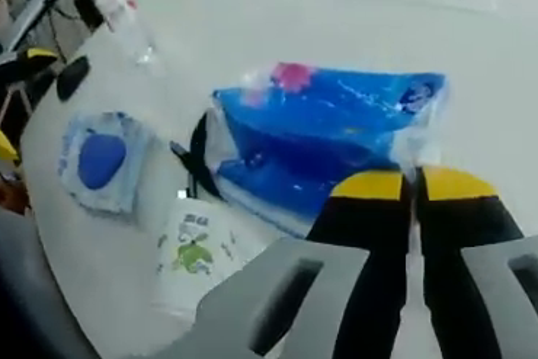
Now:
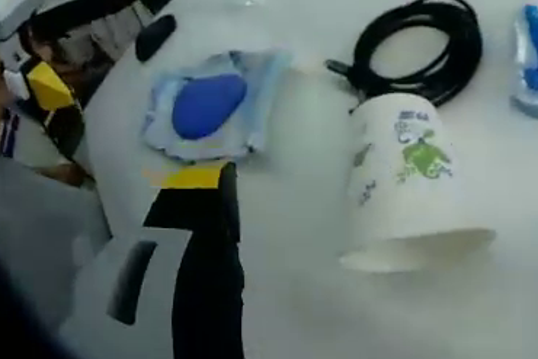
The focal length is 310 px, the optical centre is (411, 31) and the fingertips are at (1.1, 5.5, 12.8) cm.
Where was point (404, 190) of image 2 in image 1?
[173, 278]
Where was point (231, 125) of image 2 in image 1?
[114, 184]
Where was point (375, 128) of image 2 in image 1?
[170, 224]
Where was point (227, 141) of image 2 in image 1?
[111, 197]
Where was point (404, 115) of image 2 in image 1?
[188, 218]
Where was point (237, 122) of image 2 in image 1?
[118, 182]
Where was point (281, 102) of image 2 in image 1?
[149, 168]
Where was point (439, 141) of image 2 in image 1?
[209, 243]
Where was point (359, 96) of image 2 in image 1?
[191, 178]
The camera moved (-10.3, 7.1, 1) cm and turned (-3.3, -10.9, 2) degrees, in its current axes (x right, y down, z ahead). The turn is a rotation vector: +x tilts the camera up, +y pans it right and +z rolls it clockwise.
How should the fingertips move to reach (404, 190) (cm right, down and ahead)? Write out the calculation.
Same point in image 1: (173, 278)
Lens distortion: too large to triangulate
Estimated depth ≈ 10.8 cm
Right of the camera ≈ -0.3 cm
Down from the camera ≈ 6.1 cm
From the fingertips = (right, down, depth) − fingertips = (-0.3, 6.1, 10.8) − (1.1, 5.5, 12.8) = (-1.4, 0.6, -2.0) cm
Would the fingertips close on that exact spot? yes
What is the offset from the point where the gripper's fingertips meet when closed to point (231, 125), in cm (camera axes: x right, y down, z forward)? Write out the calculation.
Same point in image 1: (114, 184)
Lens distortion: too large to triangulate
Estimated depth ≈ 21.8 cm
Right of the camera ≈ -15.0 cm
Down from the camera ≈ 7.9 cm
From the fingertips = (right, down, depth) − fingertips = (-15.0, 7.9, 21.8) − (1.1, 5.5, 12.8) = (-16.1, 2.4, 9.0) cm
Would the fingertips close on that exact spot? no
